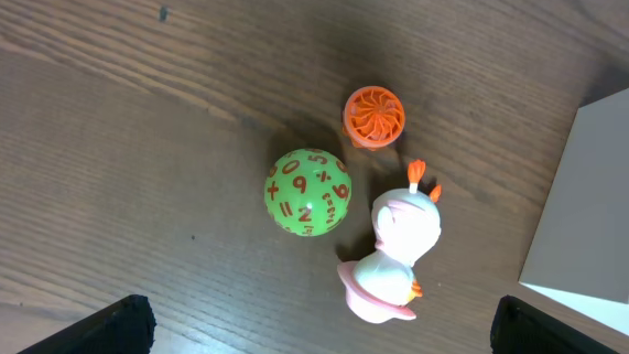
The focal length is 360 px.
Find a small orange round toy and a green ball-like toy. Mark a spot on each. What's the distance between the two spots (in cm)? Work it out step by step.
Small orange round toy: at (373, 111), depth ~ 29.7 cm
Green ball-like toy: at (307, 182), depth ~ 24.2 cm
Offset across the image ~ 8.0 cm
Depth offset = 29.7 - 24.2 = 5.5 cm
Straight-line distance = sqrt(offset across the image**2 + depth offset**2) = sqrt(8.0**2 + 5.5**2) = 9.7 cm
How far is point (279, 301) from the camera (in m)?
0.29
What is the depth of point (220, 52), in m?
0.31
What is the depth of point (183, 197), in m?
0.29
